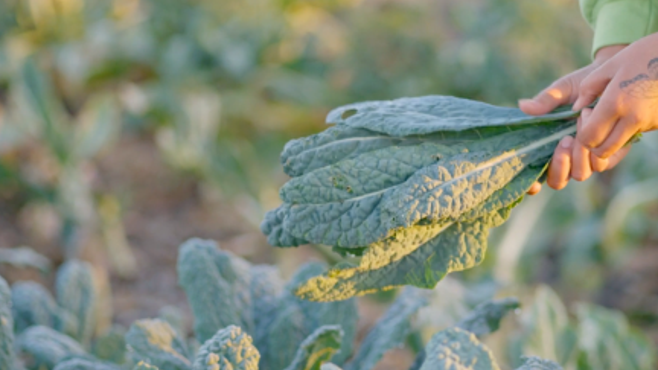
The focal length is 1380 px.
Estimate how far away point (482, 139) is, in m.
1.226
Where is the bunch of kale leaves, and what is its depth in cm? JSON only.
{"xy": [408, 188], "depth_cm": 116.4}
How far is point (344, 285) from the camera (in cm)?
123.5
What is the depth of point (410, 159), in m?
1.198
